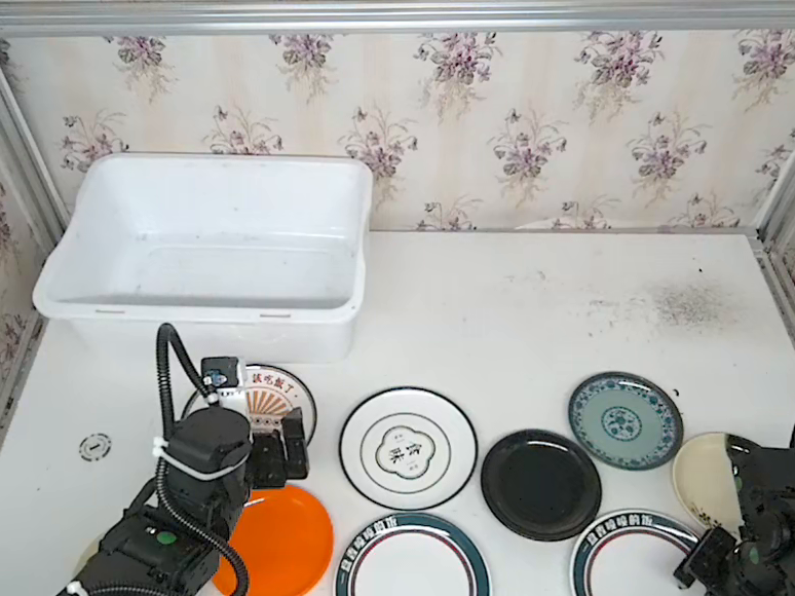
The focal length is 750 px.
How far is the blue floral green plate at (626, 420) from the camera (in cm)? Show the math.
Edges: (574, 389), (678, 451)
Actual size ≈ 15.3 cm
Size in pixels = √((678 − 574)² + (451 − 389)²) = 121 px
Distance from the camera = focal length × actual size / size in pixels = 750 × 15.3 / 121 = 94.8 cm
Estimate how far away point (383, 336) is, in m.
1.115
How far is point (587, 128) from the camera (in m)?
1.162
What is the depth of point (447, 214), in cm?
126.1
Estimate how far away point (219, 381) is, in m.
0.727
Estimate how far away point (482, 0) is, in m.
1.019
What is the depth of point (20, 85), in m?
1.107
